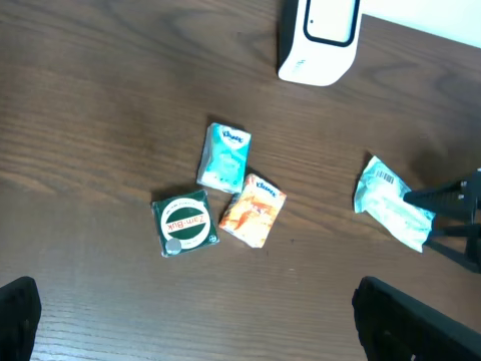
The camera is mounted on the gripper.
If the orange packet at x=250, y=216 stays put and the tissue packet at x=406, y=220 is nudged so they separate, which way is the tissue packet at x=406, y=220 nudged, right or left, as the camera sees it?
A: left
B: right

B

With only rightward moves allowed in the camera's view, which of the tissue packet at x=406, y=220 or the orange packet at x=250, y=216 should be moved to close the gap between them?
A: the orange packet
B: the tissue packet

A

